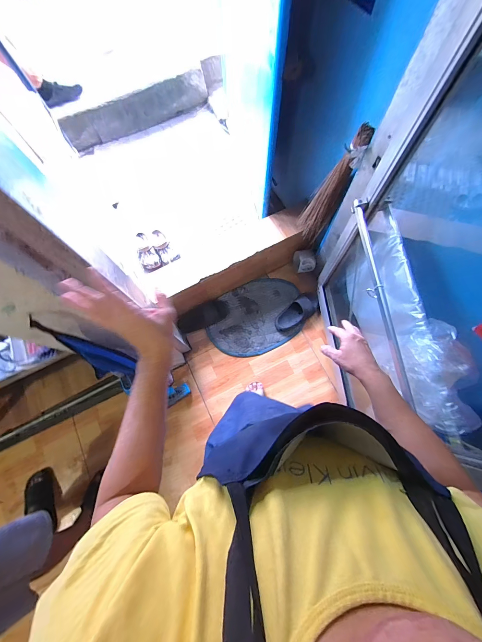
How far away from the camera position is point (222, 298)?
151.5cm

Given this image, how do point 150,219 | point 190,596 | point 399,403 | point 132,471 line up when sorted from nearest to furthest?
point 190,596, point 132,471, point 399,403, point 150,219

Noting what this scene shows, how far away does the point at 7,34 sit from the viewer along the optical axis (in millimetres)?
1624

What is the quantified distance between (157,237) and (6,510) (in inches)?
63.45

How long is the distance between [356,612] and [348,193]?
1093 mm

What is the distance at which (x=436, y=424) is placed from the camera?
0.682 meters

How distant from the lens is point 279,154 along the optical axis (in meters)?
1.453

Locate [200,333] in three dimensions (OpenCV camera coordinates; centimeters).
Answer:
(-21.9, 6.9, 147.1)

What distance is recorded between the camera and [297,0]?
901mm

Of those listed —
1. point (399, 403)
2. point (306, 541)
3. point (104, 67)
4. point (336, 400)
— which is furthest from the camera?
point (104, 67)

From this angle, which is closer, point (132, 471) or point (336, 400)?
point (132, 471)

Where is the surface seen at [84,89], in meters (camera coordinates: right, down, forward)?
(-1.039, -1.537, 1.793)

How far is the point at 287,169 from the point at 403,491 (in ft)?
5.155

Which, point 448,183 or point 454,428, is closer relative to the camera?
point 454,428

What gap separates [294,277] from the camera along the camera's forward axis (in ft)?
5.250

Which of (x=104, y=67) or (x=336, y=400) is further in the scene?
(x=104, y=67)

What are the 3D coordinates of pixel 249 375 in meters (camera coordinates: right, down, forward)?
(0.047, 0.290, 1.421)

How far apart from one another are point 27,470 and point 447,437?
175.1 cm

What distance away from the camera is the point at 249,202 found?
1.629 metres

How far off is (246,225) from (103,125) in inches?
53.95

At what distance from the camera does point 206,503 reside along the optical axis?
9.87 inches

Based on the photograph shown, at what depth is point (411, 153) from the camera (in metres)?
0.650

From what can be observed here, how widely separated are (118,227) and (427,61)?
5.072 ft
